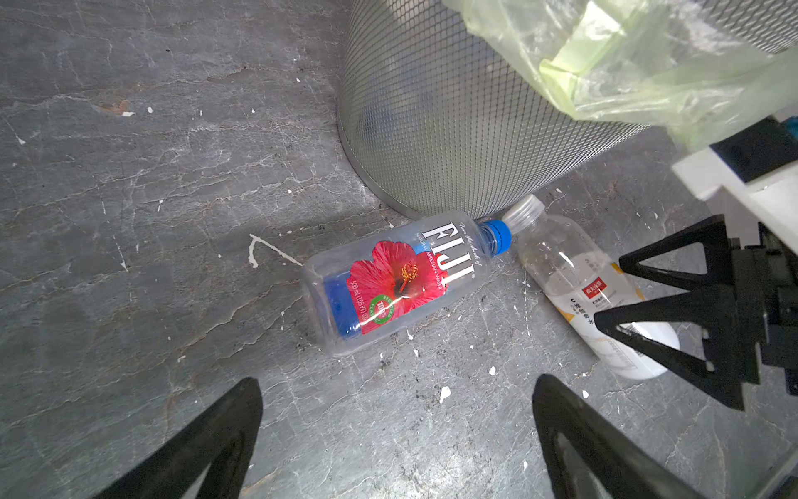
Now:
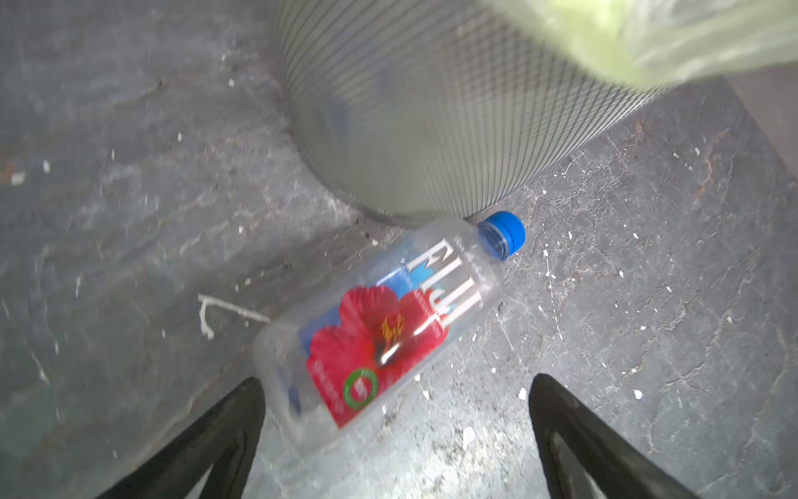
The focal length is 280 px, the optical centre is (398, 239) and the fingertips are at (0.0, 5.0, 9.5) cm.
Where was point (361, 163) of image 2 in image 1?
[396, 157]
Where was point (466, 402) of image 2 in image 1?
[447, 366]
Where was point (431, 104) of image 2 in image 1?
[456, 120]
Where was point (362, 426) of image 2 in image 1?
[363, 364]
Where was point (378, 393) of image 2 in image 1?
[392, 316]
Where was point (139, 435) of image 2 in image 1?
[189, 328]
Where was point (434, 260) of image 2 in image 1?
[444, 235]
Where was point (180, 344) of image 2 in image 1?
[231, 266]
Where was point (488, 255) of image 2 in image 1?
[482, 246]
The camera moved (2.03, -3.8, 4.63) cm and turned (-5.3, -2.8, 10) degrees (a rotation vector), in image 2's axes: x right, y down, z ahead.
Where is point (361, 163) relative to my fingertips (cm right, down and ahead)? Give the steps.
Same point in image 1: (396, 157)
Lens distortion: small, but non-square pixels can throw off triangulation
Depth by eye: about 16.6 cm
Right of the camera: about -2.2 cm
Down from the camera: about -4.3 cm
From the fingertips = (right, down, depth) - fingertips = (-2.2, -4.3, 16.6) - (0.0, 5.0, 9.5) = (-2.2, -9.3, 7.1) cm
Between the fingers? no
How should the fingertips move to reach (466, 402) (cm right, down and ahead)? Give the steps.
Same point in image 1: (447, 366)
Lens distortion: small
Corrected for the turn = (447, 366) rotated by (5.3, 2.8, -10) degrees = (478, 326)
Parallax in y = 326 - 402 = -76 px
Pixels from centre = 326 - 239 = 87 px
Depth = (focal length * move down - pixels from centre * move ahead) / parallax = (280 * (-3.8) - 87 * 4.63) / (-76) = (-1064 - 402.81) / (-76) = -1466.81 / (-76) = 19.3 cm
Right of the camera: about 4.7 cm
Down from the camera: about 10.6 cm
From the fingertips = (right, down, depth) - fingertips = (4.7, 10.6, 19.3) - (0.0, 5.0, 9.5) = (4.7, 5.6, 9.8) cm
Between the fingers? no
